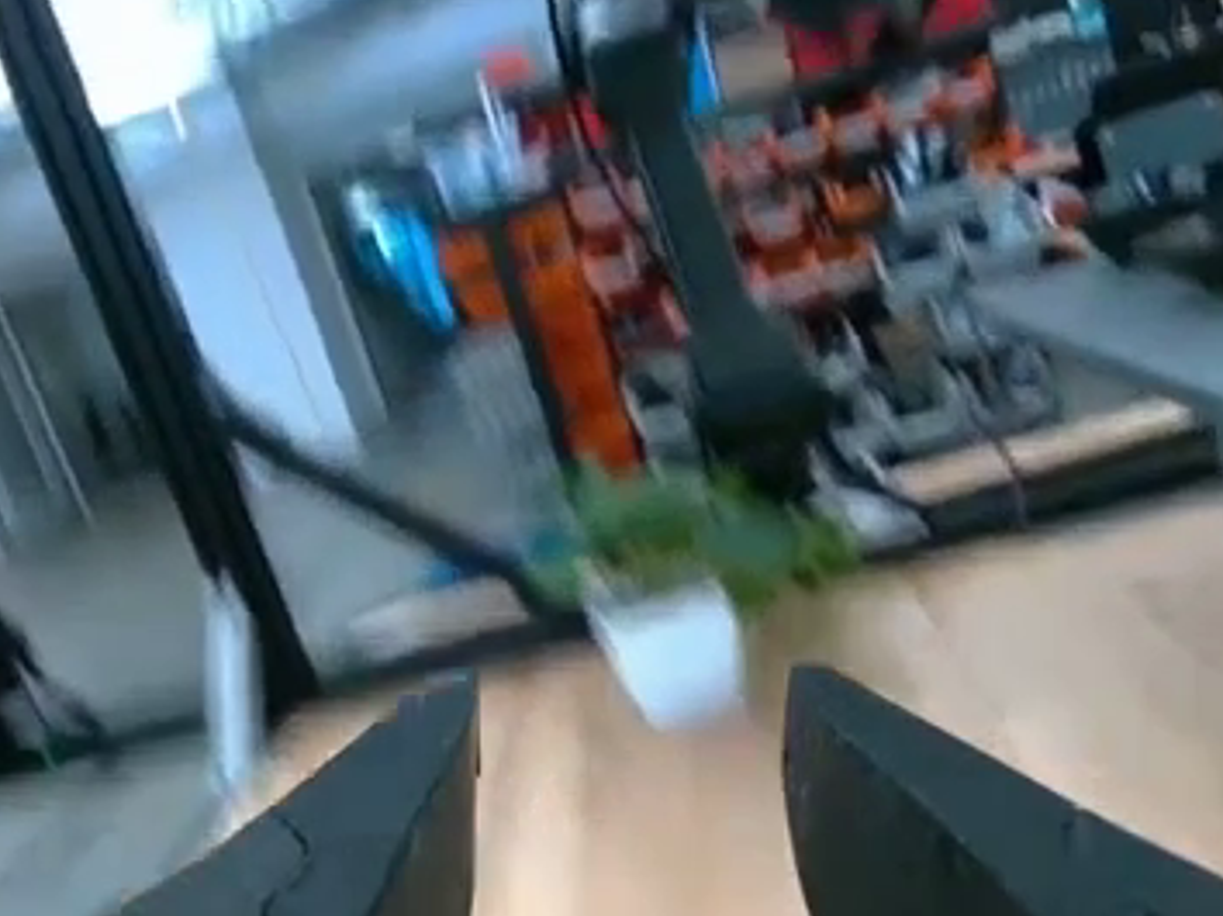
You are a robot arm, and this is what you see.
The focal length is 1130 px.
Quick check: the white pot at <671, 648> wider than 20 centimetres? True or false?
false
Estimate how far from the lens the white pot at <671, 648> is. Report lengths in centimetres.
56.4
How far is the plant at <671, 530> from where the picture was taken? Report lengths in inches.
22.3
